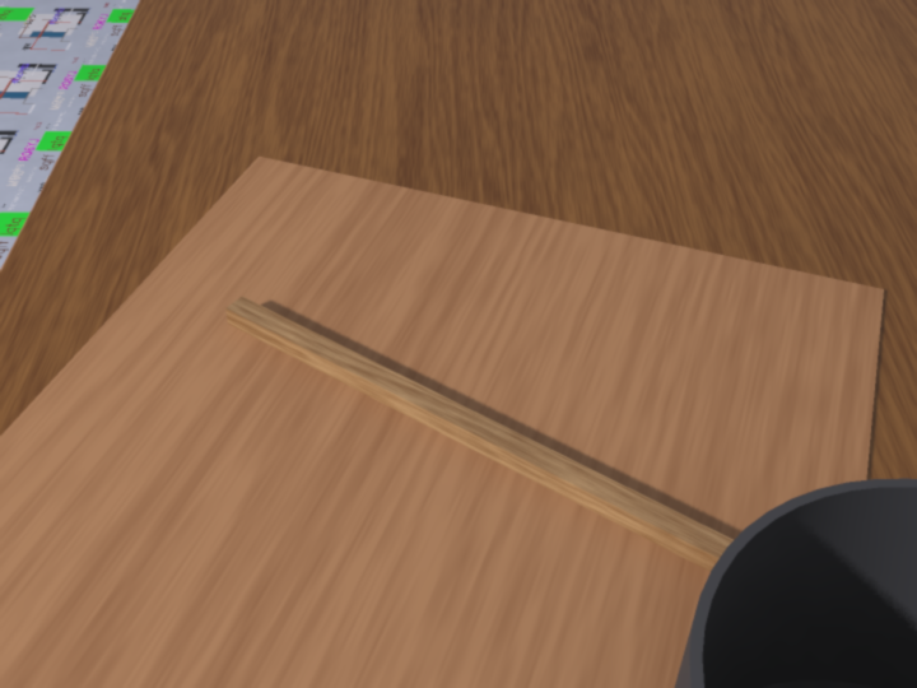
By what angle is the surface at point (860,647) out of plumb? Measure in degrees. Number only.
0
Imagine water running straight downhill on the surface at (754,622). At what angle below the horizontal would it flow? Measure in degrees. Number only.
90
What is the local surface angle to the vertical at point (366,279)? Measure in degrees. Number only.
90
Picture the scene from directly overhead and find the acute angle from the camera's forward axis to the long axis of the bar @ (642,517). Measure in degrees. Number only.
56
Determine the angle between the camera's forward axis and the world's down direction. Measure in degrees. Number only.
48
